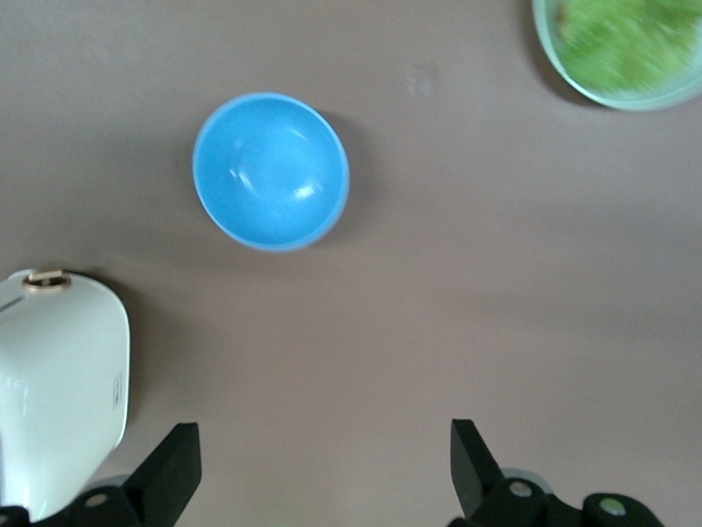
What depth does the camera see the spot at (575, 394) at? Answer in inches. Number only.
20.1
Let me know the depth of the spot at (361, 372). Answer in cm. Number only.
50.1
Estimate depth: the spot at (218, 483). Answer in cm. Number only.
56.0
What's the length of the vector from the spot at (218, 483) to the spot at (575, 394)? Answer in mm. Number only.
469
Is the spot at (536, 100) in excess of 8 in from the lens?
yep
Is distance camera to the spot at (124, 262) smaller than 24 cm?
nope
